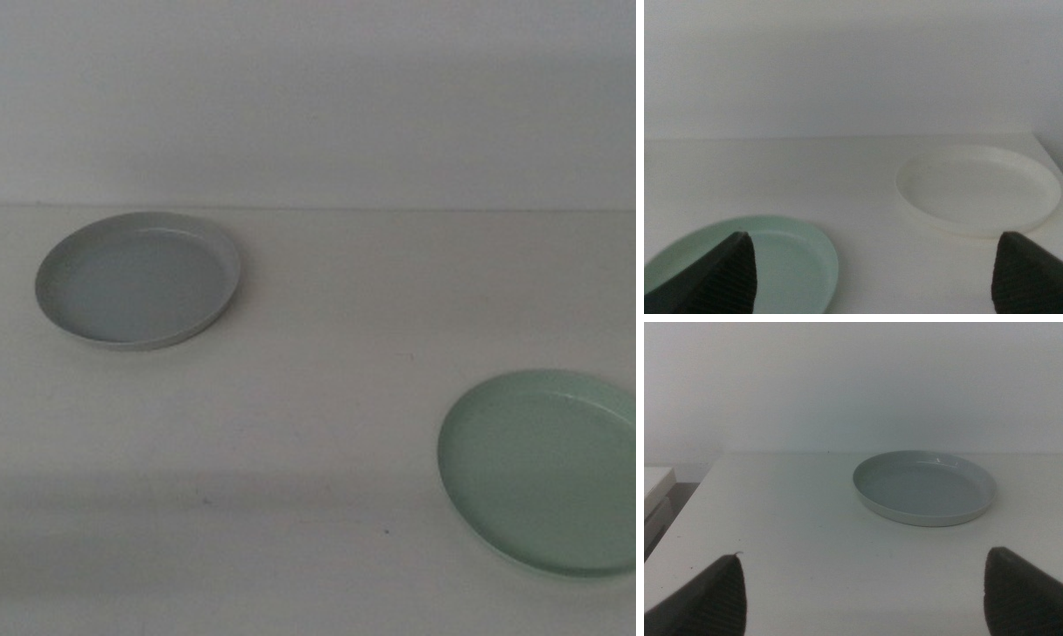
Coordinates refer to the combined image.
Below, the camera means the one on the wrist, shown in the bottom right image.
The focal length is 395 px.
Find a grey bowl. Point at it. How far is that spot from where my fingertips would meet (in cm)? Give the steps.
Where the fingertips would meet: at (864, 582), depth: about 11.9 cm
Grey bowl: at (925, 486), depth: about 53.8 cm
Ahead = object depth - fingertip depth = 53.8 - 11.9 = 41.9 cm
Right of the fingertips: about 9.7 cm
Down from the fingertips: about -2.1 cm
Distance = sqrt(ahead^2 + right^2 + down^2) = sqrt(41.9^2 + 9.7^2 + (-2.1)^2) = 43.1 cm
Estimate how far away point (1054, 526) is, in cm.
45.9
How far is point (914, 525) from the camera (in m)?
0.455
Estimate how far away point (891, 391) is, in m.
0.599
